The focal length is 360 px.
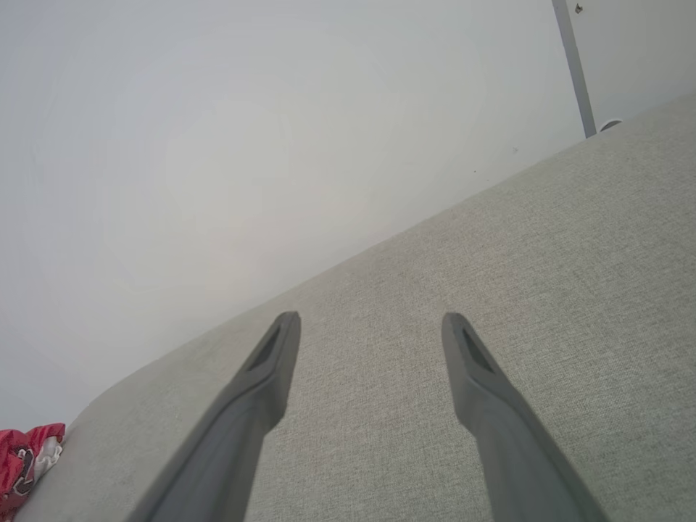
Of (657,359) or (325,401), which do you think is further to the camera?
(325,401)

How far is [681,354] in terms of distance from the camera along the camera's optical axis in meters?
0.16

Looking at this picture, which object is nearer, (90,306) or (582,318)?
(582,318)

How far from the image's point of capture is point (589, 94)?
0.54 m

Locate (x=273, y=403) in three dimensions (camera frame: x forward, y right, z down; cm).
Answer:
(8.5, -1.7, 3.3)

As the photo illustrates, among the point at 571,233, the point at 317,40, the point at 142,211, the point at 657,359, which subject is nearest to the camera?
the point at 657,359

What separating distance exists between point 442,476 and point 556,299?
12.6 cm

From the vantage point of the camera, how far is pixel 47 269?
680 millimetres

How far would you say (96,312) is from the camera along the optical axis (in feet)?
2.44

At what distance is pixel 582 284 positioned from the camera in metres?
0.22

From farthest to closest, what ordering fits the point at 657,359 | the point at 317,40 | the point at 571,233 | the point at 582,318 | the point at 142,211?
1. the point at 142,211
2. the point at 317,40
3. the point at 571,233
4. the point at 582,318
5. the point at 657,359

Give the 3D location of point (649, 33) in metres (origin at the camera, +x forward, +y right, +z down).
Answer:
(0.485, 0.438, -0.331)

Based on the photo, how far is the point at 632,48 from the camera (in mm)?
497

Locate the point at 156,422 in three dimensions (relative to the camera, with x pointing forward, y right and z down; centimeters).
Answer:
(40.0, -20.8, 17.6)

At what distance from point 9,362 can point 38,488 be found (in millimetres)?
517

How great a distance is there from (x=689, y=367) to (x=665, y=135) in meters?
0.24

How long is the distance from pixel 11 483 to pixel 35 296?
0.39m

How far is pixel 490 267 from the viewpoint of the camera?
0.904 feet

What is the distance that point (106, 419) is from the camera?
51.0 cm

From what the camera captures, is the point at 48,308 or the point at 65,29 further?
the point at 48,308

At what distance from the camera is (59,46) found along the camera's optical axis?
48.2 centimetres

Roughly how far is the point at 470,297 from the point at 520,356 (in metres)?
0.06

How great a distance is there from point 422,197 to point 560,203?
29.7 centimetres
